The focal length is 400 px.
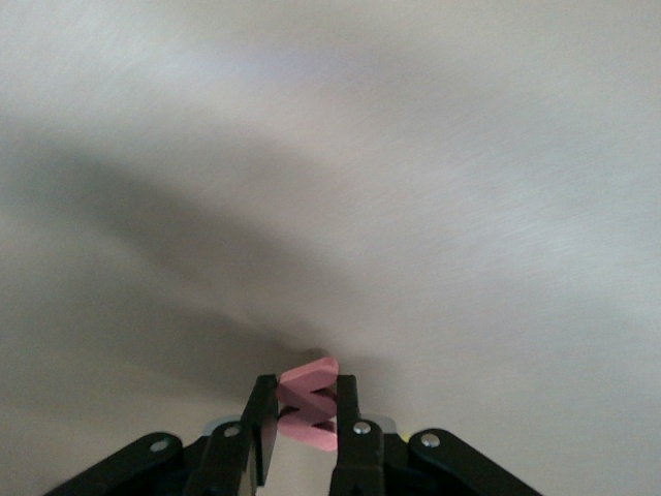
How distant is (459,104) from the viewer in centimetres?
15.2

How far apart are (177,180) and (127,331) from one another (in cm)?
6.7

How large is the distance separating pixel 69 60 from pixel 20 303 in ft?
0.333

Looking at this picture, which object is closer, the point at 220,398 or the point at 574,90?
the point at 574,90

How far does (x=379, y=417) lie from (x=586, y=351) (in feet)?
0.295

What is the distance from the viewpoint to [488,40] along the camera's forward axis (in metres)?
0.148

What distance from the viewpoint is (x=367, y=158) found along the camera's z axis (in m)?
0.155

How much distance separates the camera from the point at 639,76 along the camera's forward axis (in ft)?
0.487

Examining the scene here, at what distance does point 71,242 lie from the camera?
163 millimetres

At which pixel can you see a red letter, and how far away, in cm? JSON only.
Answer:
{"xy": [310, 404], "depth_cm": 15.4}

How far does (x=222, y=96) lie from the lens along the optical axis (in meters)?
0.154

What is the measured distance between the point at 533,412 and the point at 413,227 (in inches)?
3.72

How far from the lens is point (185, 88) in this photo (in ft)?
0.503

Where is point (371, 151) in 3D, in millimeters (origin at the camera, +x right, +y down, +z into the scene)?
(15, -38, 155)

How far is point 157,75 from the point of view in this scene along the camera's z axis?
0.502 feet

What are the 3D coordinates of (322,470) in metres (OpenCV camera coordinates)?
(-0.004, 0.097, 0.174)
